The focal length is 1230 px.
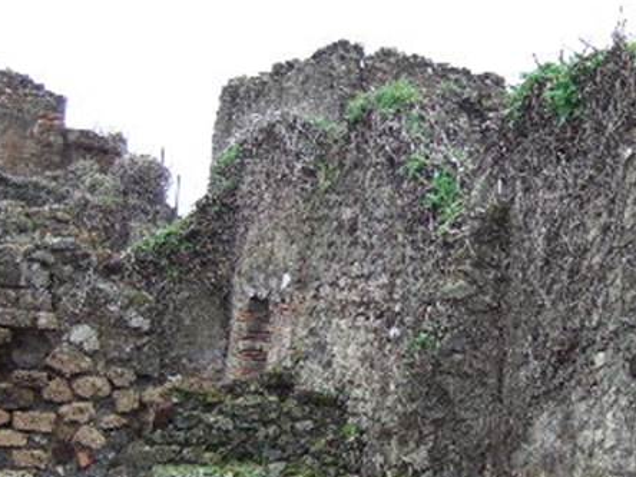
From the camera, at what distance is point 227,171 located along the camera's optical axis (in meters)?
16.9

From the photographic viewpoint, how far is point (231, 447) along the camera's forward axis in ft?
38.8

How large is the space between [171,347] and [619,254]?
9.67m

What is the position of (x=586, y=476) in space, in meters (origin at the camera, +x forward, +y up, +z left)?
(8.53, -1.68, -1.90)

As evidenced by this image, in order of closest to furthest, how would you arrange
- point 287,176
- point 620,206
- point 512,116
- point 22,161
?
1. point 620,206
2. point 512,116
3. point 287,176
4. point 22,161

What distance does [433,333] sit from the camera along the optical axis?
10.0 m

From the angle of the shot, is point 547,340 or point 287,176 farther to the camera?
point 287,176

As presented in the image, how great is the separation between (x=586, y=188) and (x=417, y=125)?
3.14 m

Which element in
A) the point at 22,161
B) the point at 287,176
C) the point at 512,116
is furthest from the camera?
the point at 22,161

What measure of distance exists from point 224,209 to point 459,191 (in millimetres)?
6665

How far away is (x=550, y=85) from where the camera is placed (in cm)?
955

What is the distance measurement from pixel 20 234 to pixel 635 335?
4.50 m

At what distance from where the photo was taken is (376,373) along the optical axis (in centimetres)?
1146

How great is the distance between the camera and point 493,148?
10.4 metres

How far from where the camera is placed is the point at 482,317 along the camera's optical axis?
9924mm

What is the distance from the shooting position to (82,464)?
341 inches

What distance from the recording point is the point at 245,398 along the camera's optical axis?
1196 centimetres

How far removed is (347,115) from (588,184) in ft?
15.3

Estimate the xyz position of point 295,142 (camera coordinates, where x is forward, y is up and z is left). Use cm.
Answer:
(1498, 115, 26)

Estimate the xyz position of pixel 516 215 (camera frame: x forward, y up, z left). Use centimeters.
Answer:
(994, 19, -161)

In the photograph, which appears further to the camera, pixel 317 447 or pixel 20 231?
pixel 317 447

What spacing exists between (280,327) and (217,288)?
277 centimetres

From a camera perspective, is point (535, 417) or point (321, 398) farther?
point (321, 398)
